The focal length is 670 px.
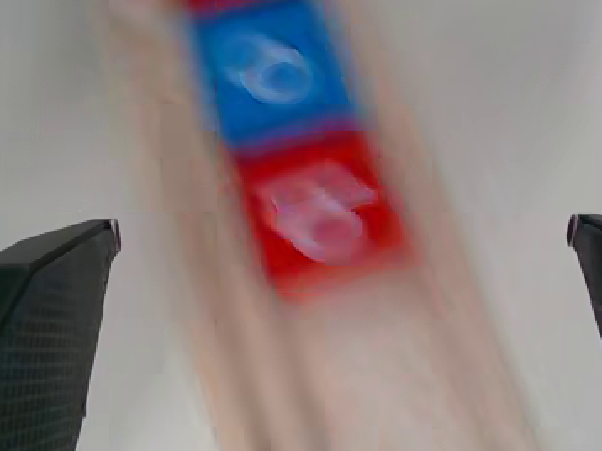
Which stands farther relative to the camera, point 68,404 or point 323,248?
point 323,248

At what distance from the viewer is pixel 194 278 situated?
149mm

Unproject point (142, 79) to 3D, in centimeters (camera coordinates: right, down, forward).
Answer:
(-3.8, -3.5, 15.7)

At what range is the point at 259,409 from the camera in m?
0.15

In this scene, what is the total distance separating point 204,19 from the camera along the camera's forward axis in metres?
0.16

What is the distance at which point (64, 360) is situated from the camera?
0.273 ft

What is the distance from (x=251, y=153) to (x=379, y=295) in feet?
0.14

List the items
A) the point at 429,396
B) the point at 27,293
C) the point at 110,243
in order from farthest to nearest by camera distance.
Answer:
the point at 429,396 > the point at 110,243 > the point at 27,293

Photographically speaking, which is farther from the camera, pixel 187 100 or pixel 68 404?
pixel 187 100

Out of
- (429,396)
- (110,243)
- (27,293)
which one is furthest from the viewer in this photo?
(429,396)

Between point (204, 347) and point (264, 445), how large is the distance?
24mm

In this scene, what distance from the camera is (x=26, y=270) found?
0.08 metres

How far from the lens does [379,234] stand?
15.2 cm

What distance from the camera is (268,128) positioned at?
0.510ft

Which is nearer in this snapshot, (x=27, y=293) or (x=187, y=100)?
(x=27, y=293)

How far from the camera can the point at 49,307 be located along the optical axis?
79mm

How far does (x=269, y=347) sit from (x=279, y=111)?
0.05 meters

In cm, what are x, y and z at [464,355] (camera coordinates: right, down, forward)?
(3.7, 2.9, 14.9)

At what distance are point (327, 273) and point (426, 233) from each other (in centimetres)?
2.5

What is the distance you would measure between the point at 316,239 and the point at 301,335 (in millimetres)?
22

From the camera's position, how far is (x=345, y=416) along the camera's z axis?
0.15 metres

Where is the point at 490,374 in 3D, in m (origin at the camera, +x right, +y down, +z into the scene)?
(0.042, 0.033, 0.148)
